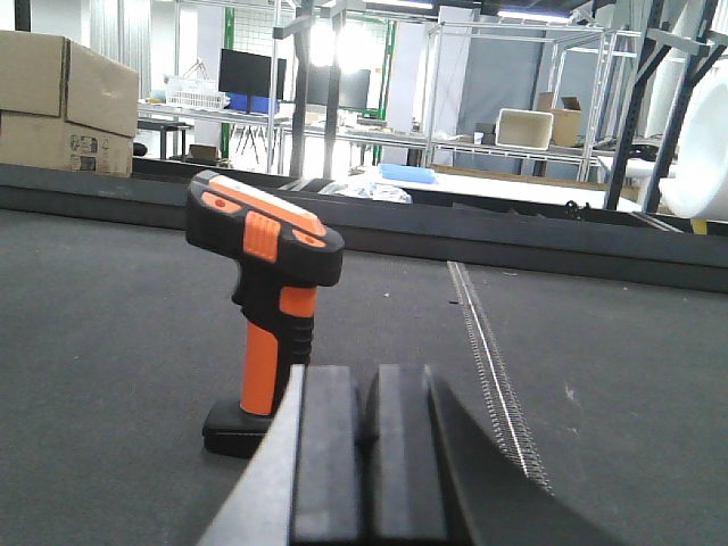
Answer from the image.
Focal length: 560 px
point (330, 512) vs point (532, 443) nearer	point (330, 512)
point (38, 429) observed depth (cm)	38.6
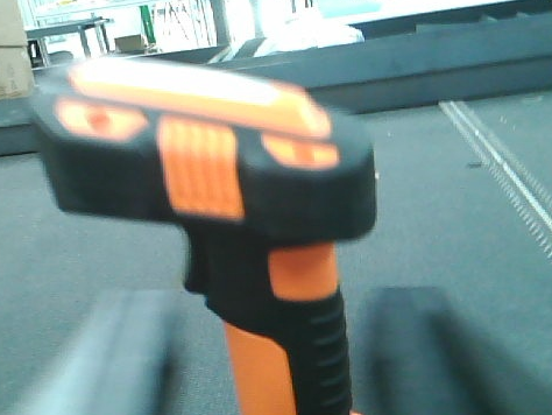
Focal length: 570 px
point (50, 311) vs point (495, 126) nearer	point (50, 311)
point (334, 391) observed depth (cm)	21.5
